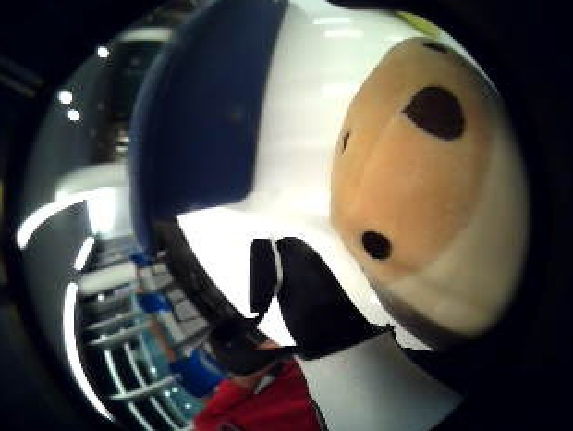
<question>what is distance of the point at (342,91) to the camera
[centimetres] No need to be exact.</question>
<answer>9</answer>
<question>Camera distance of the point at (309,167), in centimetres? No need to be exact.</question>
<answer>12</answer>
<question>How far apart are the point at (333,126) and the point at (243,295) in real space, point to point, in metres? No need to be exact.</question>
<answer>0.24</answer>
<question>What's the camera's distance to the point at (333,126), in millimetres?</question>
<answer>103</answer>
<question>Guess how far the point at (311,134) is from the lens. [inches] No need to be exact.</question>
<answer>4</answer>
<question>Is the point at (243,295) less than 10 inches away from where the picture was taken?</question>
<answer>yes</answer>
